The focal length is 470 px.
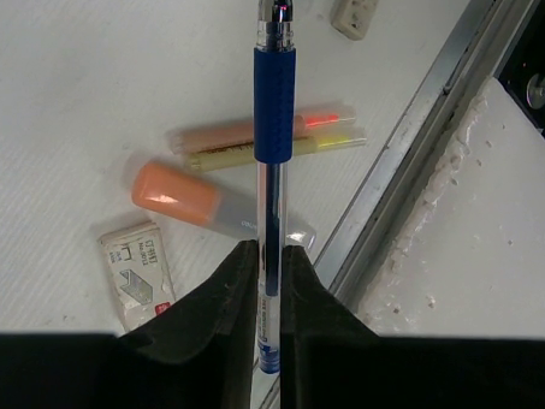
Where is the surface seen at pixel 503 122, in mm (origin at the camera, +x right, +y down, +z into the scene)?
(190, -68, 378)

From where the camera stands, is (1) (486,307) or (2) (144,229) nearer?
(2) (144,229)

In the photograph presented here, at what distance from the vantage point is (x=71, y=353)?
0.04 meters

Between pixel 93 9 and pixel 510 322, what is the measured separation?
1.385 feet

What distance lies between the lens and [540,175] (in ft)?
1.35

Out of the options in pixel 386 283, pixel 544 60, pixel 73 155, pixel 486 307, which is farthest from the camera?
pixel 486 307

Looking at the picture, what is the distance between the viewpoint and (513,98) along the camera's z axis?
377mm

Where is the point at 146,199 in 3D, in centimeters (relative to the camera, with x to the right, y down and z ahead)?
(-6.4, -0.3, 24.3)

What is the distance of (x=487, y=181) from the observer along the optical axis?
0.38m

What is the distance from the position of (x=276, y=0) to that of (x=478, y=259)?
1.140ft

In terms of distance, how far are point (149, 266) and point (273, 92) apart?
0.16 metres

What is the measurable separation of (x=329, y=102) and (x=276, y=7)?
7.80 inches

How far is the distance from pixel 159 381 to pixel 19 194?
0.705 ft

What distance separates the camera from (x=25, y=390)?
0.107 feet

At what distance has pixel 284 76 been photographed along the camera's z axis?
114 mm

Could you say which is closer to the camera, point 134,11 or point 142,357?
point 142,357

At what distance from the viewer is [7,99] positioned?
0.22 meters

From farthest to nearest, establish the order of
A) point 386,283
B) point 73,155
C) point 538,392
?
point 386,283
point 73,155
point 538,392

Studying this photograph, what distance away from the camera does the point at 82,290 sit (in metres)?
0.25

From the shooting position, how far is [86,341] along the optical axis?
4.0 cm

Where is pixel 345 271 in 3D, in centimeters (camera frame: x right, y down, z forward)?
(5.2, 4.7, 33.5)

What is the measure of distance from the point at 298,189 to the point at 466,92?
16.4cm
